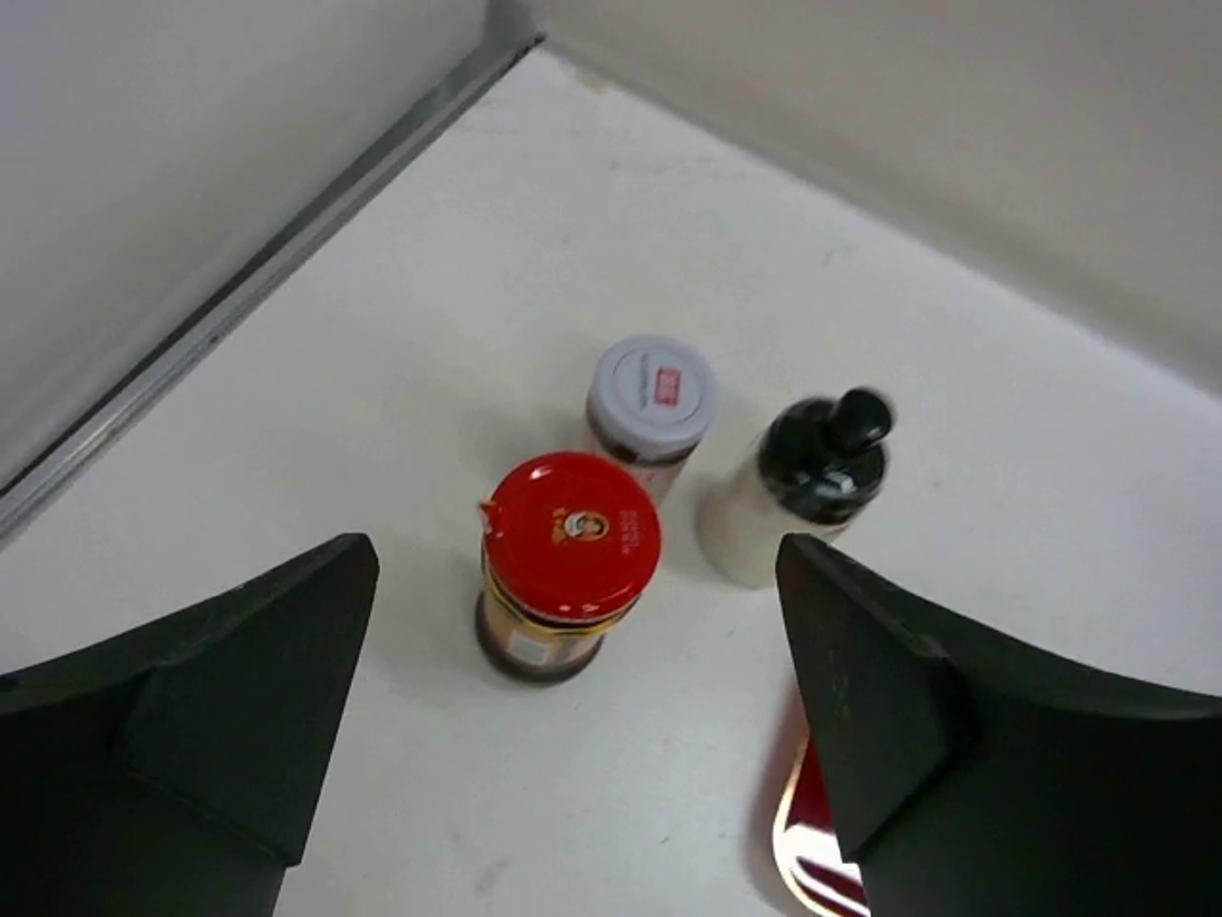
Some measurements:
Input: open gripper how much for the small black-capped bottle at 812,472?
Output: 2 inches
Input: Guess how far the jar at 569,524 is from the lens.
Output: 11 inches
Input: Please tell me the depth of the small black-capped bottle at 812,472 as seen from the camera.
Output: 13 inches
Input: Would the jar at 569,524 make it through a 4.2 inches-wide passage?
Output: Yes
